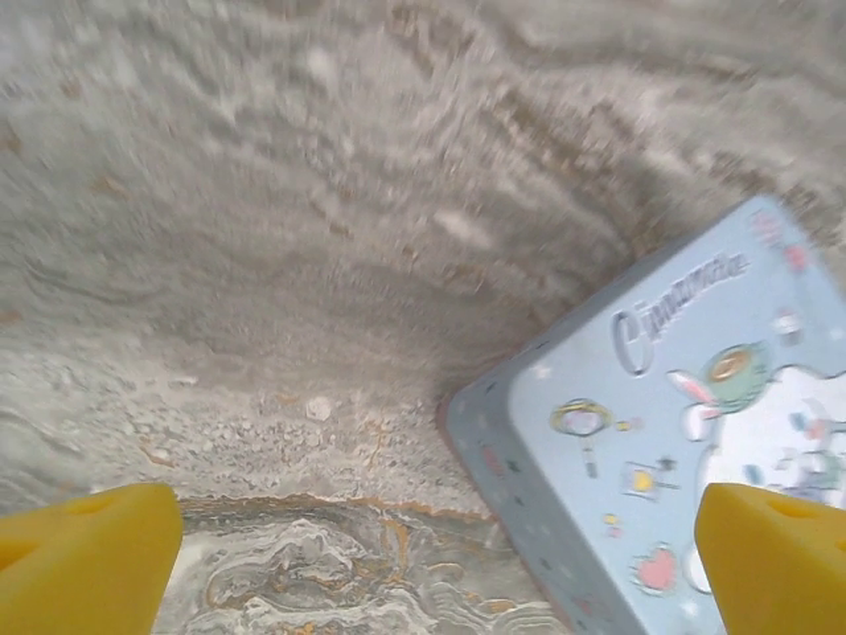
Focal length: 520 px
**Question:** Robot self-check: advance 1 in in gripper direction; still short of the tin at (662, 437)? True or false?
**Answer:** True.

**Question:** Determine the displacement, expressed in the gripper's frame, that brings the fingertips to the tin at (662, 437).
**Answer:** Right 3.1 in, down 1.7 in and forward 3.1 in.

